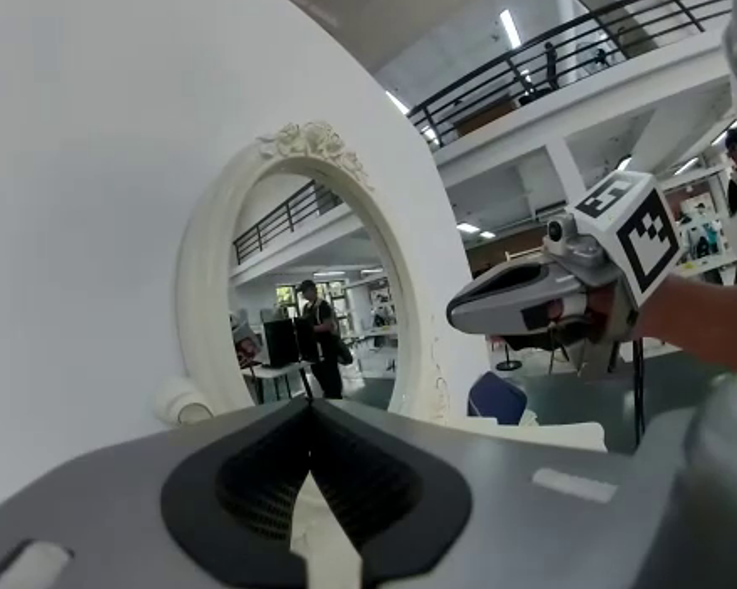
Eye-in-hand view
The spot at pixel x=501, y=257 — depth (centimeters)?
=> 516.6 cm.
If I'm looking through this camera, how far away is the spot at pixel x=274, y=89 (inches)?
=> 15.8 in.
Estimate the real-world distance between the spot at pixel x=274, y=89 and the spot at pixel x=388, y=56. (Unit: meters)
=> 3.921 m.
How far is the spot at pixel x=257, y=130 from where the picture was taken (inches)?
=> 13.8 in.
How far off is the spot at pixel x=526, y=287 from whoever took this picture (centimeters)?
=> 18.7 cm.
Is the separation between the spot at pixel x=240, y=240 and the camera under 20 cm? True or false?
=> False.
